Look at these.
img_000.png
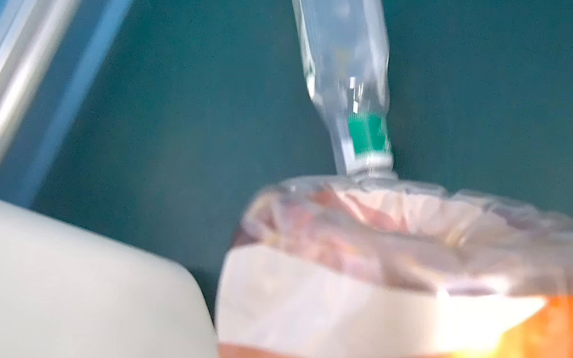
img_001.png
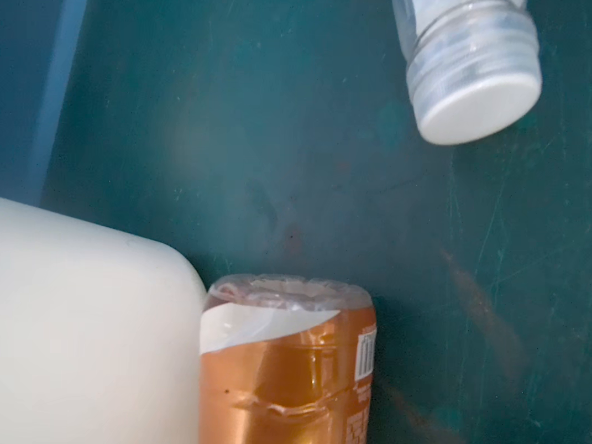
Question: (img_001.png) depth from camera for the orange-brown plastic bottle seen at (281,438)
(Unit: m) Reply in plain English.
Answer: The orange-brown plastic bottle seen at (281,438) sits about 0.103 metres away.

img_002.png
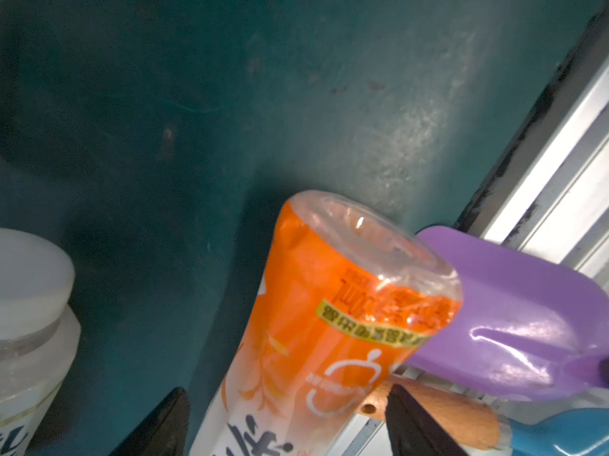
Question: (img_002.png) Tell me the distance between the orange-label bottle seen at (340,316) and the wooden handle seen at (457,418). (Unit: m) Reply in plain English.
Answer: I'd say 0.106 metres.

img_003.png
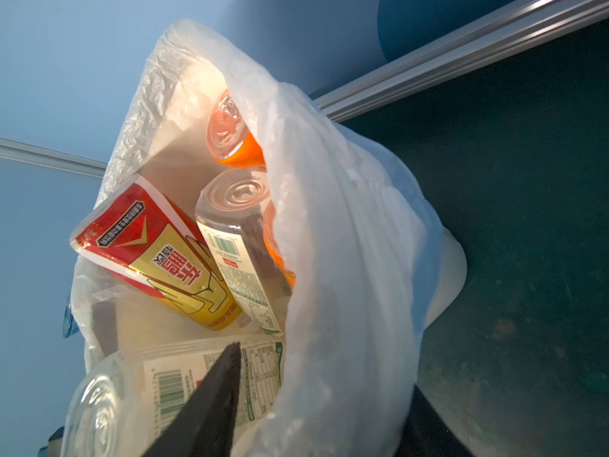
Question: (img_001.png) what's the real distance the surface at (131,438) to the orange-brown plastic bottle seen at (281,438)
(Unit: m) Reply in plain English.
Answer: About 0.066 metres apart.

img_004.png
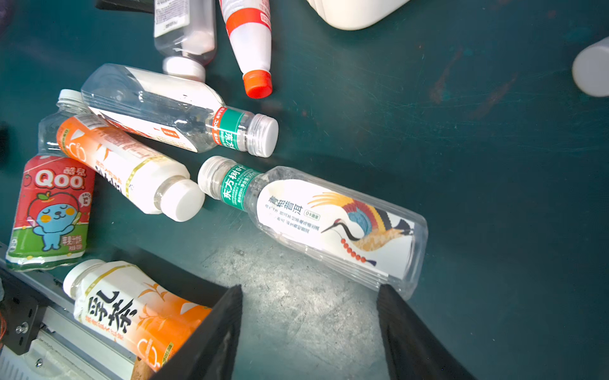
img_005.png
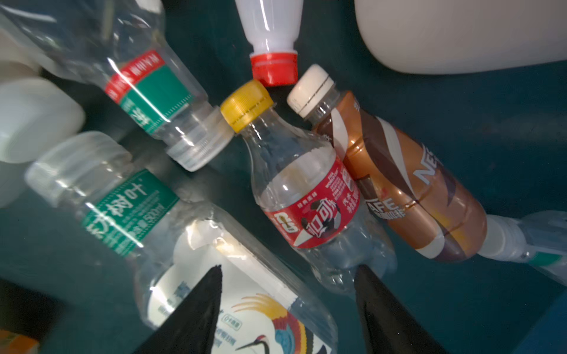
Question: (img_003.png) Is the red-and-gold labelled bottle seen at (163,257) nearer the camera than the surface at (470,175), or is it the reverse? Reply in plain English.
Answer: The red-and-gold labelled bottle seen at (163,257) sits closer.

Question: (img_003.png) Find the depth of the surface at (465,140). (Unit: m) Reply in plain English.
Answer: Roughly 0.306 metres from the viewpoint.

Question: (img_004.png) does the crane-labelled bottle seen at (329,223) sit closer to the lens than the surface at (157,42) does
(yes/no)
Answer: Yes

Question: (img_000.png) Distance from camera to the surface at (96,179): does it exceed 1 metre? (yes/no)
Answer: No

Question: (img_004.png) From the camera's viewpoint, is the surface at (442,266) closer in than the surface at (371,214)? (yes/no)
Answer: No

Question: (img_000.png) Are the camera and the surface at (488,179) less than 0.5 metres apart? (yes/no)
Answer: Yes

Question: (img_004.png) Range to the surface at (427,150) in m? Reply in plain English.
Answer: Roughly 0.207 metres.

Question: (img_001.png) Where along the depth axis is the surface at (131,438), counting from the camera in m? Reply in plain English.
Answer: It's 0.138 metres away.

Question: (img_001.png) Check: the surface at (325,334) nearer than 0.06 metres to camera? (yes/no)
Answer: No

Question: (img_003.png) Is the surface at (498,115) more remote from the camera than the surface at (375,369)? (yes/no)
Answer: Yes

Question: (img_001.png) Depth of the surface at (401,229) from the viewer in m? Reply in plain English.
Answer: Roughly 0.149 metres.

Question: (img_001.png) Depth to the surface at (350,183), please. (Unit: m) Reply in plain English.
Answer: Approximately 0.171 metres.

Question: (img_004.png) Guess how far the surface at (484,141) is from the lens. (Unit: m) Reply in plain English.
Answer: Depth: 0.197 metres.

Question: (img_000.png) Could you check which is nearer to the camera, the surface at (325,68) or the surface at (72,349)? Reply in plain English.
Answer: Going with the surface at (72,349).

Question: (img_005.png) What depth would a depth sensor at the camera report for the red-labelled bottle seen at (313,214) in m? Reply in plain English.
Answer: The depth is 0.111 metres.

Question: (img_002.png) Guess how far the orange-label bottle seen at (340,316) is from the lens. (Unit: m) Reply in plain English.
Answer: Around 0.072 metres.

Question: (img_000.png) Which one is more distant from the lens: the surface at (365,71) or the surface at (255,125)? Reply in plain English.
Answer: I'd go with the surface at (255,125).

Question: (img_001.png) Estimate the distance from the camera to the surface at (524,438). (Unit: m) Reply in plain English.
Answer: It's about 0.102 metres away.

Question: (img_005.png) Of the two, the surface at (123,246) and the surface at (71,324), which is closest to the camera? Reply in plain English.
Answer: The surface at (123,246) is closer.

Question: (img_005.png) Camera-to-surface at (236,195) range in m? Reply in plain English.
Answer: 0.161 metres, roughly.

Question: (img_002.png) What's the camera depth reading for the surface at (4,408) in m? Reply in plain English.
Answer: Depth: 0.082 metres.

